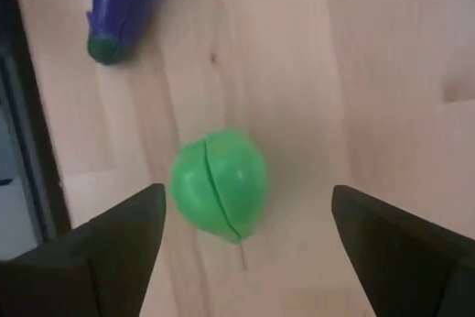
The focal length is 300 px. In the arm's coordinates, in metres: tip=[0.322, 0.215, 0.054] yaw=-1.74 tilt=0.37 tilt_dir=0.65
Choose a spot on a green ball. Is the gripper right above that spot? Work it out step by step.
Green ball: pixel (220, 169)
Spot straight below the gripper: (267, 182)
Error right in the image ≈ -0.020 m
Error up in the image ≈ 0.008 m
Image right, in the arm's axes = (cos(yaw), sin(yaw)) = (cos(-1.74), sin(-1.74)) = (-0.168, -0.986)
Image up, in the arm's axes = (-sin(yaw), cos(yaw)) = (0.986, -0.168)
Move = error right · image right + error up · image up = -0.020 · (-0.168, -0.986) + 0.008 · (0.986, -0.168) = (0.011, 0.018) m
Target = tip + move = (0.322, 0.215) + (0.011, 0.018) = (0.333, 0.233) m
Length of the move = √(0.011² + 0.018²) = 0.021 m
Lined up (within 0.02 m)? 0.021 ≥ 0.02, so no
